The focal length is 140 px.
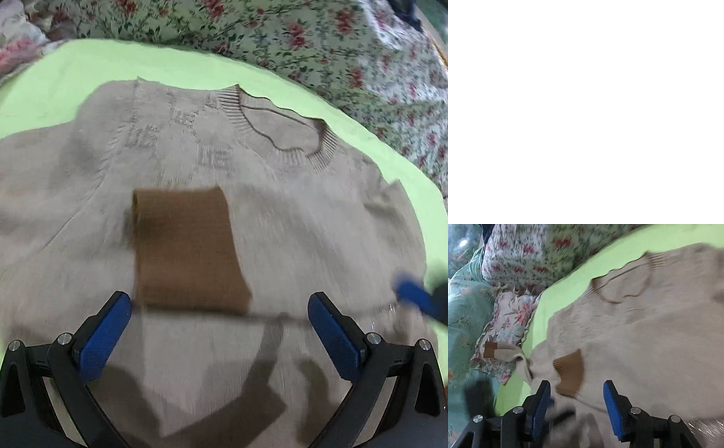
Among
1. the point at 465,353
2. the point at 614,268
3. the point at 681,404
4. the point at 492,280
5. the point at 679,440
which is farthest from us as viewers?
the point at 492,280

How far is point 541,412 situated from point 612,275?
25.9cm

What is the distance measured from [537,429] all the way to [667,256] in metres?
0.26

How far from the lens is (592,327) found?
245mm

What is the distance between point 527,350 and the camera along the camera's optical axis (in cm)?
47.5

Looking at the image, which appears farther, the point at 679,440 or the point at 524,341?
the point at 524,341

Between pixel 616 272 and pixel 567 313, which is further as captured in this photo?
pixel 567 313

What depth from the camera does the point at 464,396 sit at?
39.5 centimetres

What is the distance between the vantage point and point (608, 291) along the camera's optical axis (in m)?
0.25

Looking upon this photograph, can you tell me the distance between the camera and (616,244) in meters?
0.29

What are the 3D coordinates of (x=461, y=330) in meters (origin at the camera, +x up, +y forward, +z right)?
(0.042, 0.434, -0.536)

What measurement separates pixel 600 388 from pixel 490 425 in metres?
0.14

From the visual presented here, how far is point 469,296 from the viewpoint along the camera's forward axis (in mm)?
460

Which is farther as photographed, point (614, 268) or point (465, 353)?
point (465, 353)

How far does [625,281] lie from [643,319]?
0.09 m

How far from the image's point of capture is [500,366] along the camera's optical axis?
523mm

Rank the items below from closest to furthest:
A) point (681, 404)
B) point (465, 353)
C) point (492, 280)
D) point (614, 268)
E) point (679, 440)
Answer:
point (679, 440)
point (681, 404)
point (614, 268)
point (465, 353)
point (492, 280)

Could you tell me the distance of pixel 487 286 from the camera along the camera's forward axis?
0.54m

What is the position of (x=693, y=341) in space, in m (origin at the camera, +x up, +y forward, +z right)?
(-0.003, 0.116, 0.113)

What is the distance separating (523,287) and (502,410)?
1.744 ft

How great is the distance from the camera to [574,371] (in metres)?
0.23

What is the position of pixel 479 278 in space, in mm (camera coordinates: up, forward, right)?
(316, 532, -540)

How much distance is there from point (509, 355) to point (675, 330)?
1.856 feet
